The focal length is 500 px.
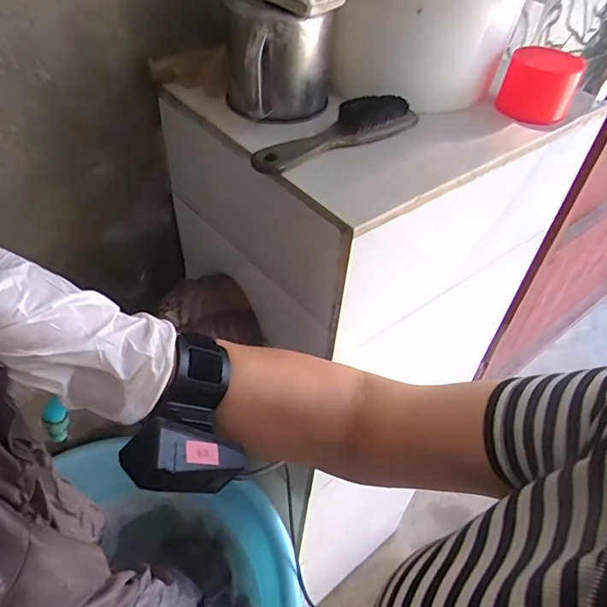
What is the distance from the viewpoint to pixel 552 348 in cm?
178.2

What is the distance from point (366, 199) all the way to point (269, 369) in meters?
0.155

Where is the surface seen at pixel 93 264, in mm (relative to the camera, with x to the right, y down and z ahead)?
(-230, -43, 546)

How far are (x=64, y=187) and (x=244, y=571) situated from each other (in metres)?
0.550

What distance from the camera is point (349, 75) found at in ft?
1.614

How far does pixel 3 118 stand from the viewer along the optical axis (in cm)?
41.8

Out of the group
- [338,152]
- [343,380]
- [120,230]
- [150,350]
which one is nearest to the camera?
[150,350]

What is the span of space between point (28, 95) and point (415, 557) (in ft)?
1.494

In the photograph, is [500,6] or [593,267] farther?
[593,267]

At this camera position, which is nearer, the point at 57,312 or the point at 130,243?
the point at 57,312

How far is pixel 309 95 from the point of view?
0.427 m

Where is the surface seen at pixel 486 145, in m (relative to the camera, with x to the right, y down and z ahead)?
(0.157, -0.135, 0.428)

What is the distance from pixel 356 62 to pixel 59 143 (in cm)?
28.6

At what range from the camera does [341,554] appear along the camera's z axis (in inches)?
48.12

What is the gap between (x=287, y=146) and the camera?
387 mm

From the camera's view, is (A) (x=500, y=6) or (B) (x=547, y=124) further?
(B) (x=547, y=124)

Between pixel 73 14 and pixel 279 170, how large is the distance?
21.4cm

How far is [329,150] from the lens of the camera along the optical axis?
394 millimetres

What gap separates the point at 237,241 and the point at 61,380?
26.8cm

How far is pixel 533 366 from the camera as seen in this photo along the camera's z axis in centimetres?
171.3

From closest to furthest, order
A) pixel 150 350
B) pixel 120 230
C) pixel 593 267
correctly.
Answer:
pixel 150 350, pixel 120 230, pixel 593 267

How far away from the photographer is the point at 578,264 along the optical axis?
1.481 m

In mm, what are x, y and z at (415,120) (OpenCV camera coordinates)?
(99, -162, 442)
